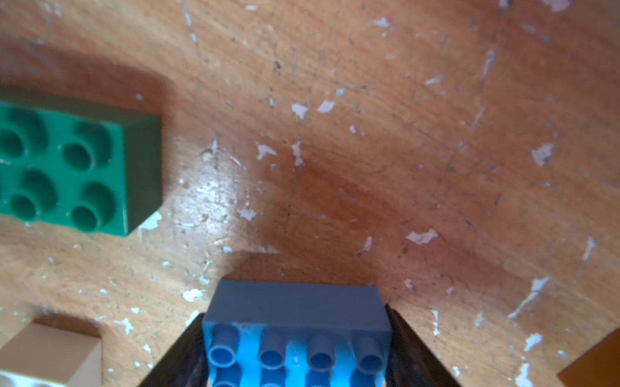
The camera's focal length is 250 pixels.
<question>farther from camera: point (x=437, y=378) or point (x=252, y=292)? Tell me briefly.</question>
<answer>Point (x=252, y=292), by depth.</answer>
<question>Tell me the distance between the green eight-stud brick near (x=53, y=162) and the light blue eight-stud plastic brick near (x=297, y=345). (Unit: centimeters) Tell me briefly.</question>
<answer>8.7 cm</answer>
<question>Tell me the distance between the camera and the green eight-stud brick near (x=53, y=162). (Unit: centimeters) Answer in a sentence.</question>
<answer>That's 6.4 cm.</answer>
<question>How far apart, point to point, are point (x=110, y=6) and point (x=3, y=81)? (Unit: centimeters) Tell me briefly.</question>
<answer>Somewhere around 4.3 cm.</answer>
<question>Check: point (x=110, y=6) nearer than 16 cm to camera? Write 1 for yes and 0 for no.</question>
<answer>1</answer>
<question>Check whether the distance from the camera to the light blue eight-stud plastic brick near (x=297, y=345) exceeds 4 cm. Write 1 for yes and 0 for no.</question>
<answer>1</answer>
